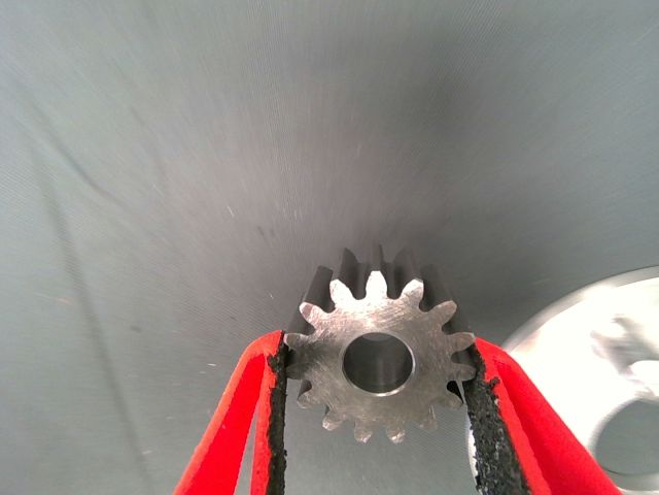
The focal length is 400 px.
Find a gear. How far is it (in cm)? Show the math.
Pixel: (374, 361)
Edge pixels: (330, 302), (435, 417)
Span in pixels = √((435 − 330)² + (417 − 302)²) = 156 px
Physical span ≈ 3.5 cm
Distance from the camera = focal length × physical span ÷ span in pixels = 400 × 3.5 ÷ 156 = 9.0 cm
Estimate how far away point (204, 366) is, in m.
0.16
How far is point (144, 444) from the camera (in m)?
0.17
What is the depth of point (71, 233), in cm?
14.0
